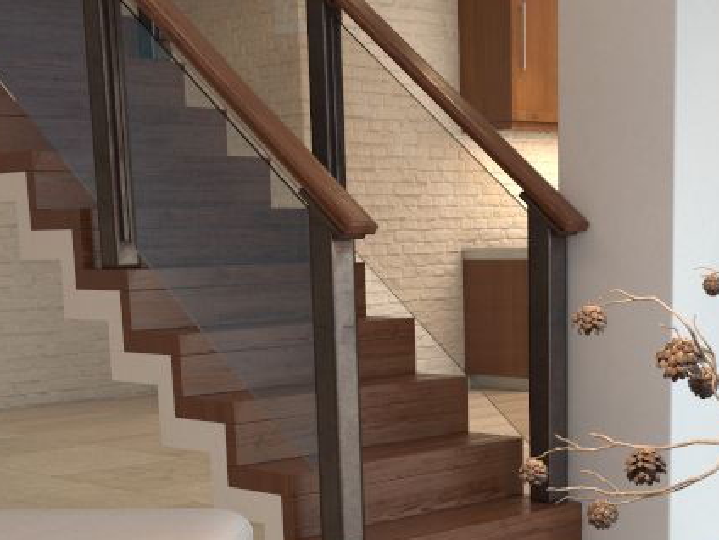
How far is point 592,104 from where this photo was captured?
4.65 m

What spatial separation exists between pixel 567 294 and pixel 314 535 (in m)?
1.14

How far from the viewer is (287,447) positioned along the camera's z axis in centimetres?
453

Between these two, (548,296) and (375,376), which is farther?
(375,376)

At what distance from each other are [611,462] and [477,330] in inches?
25.9

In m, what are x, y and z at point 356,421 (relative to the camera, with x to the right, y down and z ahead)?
(-0.01, 0.42, 4.12)

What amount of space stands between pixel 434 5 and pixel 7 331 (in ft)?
11.0

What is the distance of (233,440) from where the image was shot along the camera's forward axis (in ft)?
14.5

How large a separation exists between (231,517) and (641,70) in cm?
236

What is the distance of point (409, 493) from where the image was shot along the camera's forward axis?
4.53 m

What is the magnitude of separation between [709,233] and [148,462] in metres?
3.32

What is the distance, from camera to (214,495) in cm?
449

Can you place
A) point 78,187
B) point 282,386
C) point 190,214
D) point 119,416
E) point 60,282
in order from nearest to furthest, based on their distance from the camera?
point 282,386, point 190,214, point 78,187, point 119,416, point 60,282

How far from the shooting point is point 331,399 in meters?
4.09

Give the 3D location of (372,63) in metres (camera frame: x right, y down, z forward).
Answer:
(0.05, -0.68, 5.28)

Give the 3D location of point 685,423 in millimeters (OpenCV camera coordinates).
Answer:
(999, 458, 4492)

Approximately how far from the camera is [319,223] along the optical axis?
4.09 meters

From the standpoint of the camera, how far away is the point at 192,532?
8.44 ft

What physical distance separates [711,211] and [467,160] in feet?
2.75

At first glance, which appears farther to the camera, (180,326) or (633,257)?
(180,326)

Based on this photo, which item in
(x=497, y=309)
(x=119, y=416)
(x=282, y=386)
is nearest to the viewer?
(x=282, y=386)

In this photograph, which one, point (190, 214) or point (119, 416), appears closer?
point (190, 214)

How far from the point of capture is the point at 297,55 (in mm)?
5564
